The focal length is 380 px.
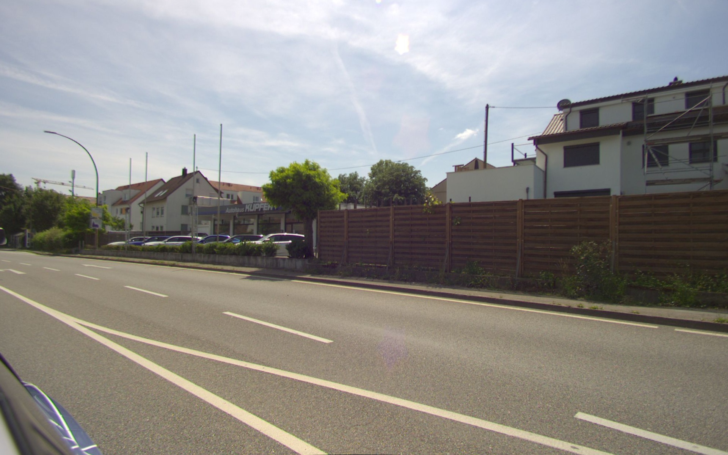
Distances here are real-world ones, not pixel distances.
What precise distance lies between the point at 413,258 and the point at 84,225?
35.3 metres

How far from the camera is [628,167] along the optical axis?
21038mm

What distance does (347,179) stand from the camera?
198 feet

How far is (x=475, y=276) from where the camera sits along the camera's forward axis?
9.43 metres

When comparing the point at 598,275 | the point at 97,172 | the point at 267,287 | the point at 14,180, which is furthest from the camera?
the point at 14,180

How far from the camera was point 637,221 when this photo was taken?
24.9 feet

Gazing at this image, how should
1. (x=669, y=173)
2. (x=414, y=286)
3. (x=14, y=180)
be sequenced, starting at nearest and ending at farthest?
1. (x=414, y=286)
2. (x=669, y=173)
3. (x=14, y=180)

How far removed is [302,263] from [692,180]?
18.9m

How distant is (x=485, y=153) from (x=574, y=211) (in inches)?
841

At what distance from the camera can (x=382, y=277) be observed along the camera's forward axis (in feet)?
36.9

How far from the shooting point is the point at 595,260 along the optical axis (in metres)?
7.85

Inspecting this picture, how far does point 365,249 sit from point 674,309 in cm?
769

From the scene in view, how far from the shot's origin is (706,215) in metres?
6.94

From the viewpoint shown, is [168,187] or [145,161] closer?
[145,161]

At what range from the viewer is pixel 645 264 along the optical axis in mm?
7527

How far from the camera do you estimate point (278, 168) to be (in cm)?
1480

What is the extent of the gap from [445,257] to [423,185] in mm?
43011

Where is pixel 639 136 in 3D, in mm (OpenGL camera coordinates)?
(15456, 4796, -20810)

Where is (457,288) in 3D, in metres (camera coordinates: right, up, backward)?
(2.41, -1.48, -9.26)

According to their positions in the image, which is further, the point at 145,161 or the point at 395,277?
the point at 145,161

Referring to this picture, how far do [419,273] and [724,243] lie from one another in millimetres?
6178

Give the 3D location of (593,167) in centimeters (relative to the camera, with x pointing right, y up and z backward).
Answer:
(1263, 305, -2034)
